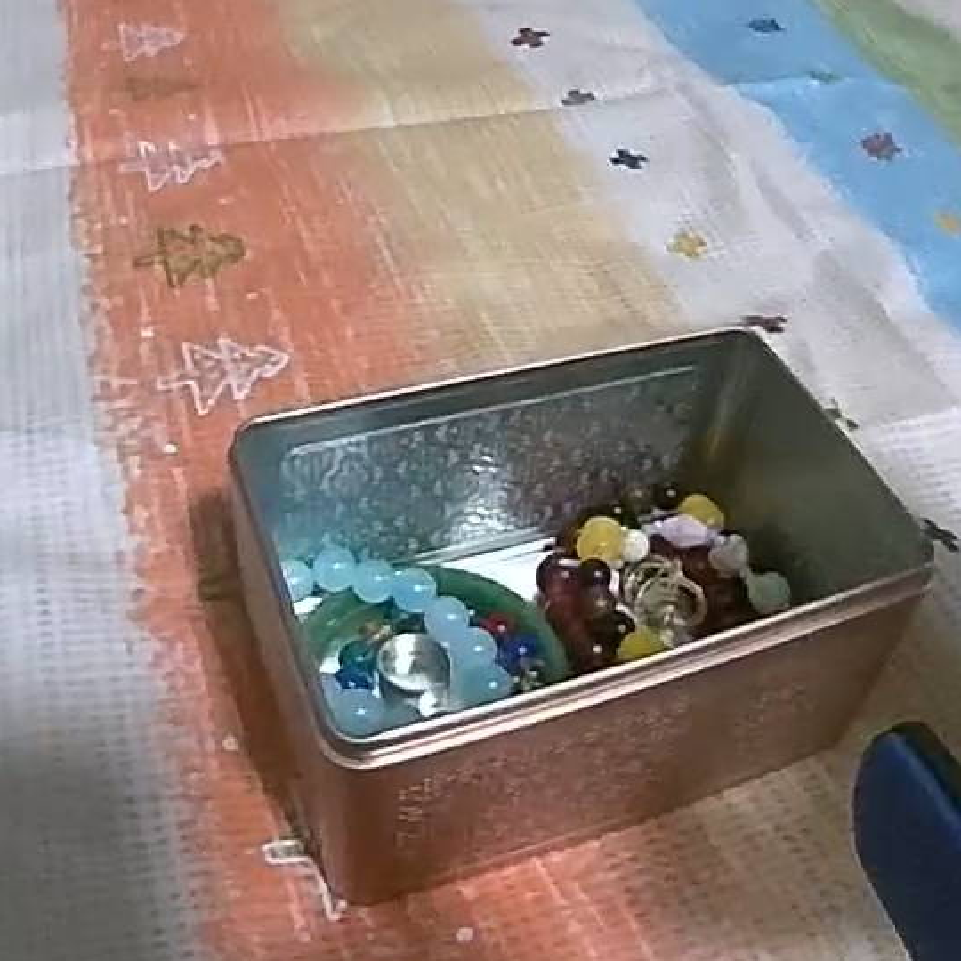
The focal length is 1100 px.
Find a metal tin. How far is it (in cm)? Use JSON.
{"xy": [467, 476], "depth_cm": 28.2}
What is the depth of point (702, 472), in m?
0.306
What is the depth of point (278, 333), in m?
0.369
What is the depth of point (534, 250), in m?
0.410
